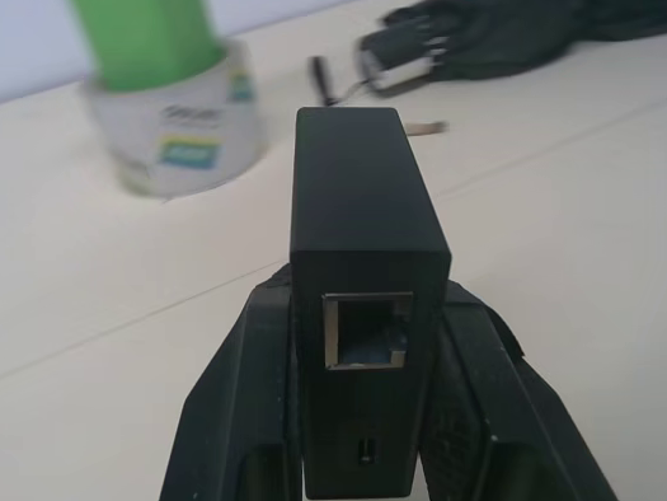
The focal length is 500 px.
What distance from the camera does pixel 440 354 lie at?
7.1 cm

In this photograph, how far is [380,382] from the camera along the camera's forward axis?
0.236 ft

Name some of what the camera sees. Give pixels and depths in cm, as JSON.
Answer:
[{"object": "small black box", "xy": [367, 315], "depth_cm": 6.8}]

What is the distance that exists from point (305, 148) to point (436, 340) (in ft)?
0.119

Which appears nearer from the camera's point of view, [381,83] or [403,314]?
[403,314]

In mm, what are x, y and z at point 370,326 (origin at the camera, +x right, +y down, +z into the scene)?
(5, 10, 68)

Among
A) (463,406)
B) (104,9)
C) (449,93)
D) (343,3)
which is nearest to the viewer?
(463,406)

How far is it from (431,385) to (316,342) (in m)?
0.019

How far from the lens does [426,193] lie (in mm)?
71

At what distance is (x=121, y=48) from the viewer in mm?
253

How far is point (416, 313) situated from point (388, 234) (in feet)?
0.037

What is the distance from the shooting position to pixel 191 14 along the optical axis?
23.2 centimetres

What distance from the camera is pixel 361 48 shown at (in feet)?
1.094

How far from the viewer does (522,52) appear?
13.00 inches

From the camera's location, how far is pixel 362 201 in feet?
0.228

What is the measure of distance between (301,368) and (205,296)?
141 mm

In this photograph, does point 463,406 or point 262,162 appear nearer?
point 463,406

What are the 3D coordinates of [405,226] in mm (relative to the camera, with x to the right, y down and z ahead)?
(9, -3, 65)
